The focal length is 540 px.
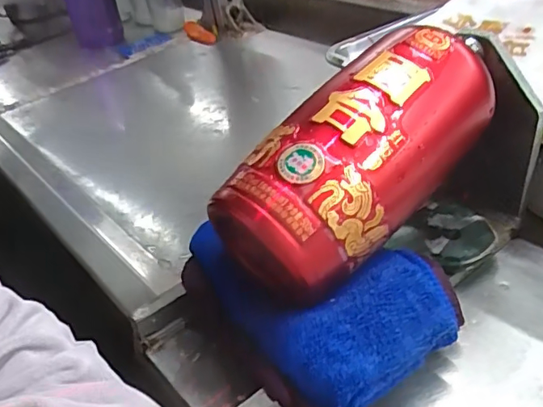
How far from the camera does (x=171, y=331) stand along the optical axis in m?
0.317

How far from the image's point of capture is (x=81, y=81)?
71.8cm

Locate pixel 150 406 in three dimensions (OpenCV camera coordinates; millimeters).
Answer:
(-51, 86, 227)

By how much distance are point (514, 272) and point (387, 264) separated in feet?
0.376

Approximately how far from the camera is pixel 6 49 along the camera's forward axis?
2.806ft

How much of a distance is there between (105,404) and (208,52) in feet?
2.084

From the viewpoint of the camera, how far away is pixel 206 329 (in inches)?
12.29

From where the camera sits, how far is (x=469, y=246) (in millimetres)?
337

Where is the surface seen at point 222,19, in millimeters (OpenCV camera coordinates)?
(-72, -271, 791)

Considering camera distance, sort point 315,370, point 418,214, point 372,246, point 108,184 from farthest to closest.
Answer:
point 108,184, point 418,214, point 372,246, point 315,370

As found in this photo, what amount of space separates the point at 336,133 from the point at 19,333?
168 millimetres

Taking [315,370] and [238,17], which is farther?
[238,17]

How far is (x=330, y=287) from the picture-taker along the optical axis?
0.875ft

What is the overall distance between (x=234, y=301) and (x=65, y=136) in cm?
60.5

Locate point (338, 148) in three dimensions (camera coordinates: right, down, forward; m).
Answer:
(0.032, -0.027, 0.260)

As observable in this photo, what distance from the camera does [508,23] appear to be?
0.549 m

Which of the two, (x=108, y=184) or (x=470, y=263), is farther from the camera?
(x=108, y=184)

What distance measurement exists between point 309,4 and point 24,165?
0.492m

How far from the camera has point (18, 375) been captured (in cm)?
21.2

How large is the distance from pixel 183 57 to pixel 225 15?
98 mm

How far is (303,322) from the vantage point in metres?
0.256

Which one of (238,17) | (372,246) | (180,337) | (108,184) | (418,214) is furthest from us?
(108,184)

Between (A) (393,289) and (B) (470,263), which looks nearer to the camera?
(A) (393,289)
